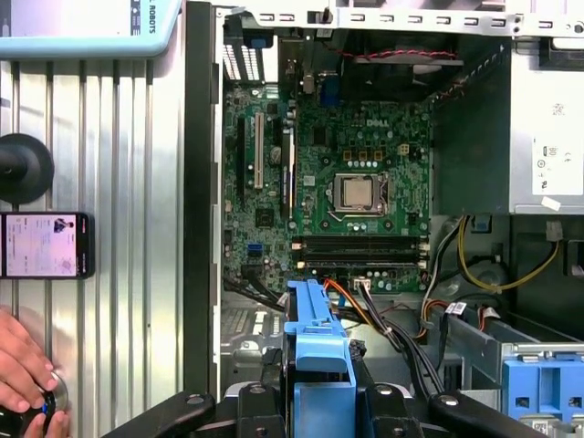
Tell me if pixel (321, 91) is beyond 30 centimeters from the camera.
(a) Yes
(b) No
(a) Yes
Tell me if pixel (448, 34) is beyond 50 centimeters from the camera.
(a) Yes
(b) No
(b) No
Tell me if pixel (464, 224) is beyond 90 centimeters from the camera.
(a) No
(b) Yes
(a) No
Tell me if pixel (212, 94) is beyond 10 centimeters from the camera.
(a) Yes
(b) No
(a) Yes
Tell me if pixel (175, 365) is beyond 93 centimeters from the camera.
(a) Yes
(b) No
(b) No
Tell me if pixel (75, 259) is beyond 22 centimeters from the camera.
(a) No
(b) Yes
(b) Yes
